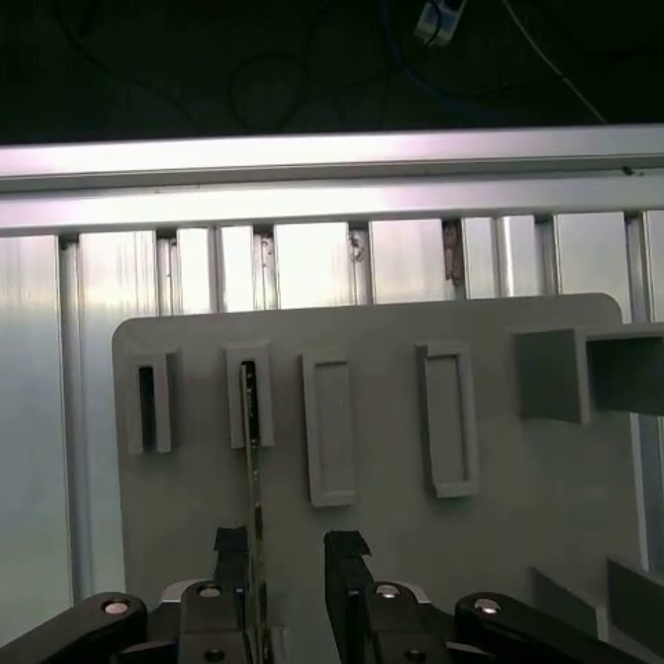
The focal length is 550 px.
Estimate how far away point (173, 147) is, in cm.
22.6
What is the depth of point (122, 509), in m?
0.21
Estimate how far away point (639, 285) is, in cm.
23.4
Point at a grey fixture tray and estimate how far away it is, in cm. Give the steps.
Pixel: (399, 439)
Opposite edges: (122, 496), (632, 467)
Apparent size = √((632 − 122)² + (496 − 467)²) = 511 px
Real size ≈ 20.6 cm
Distance = focal length × real size ÷ apparent size = 550 × 20.6 ÷ 511 = 22.2 cm
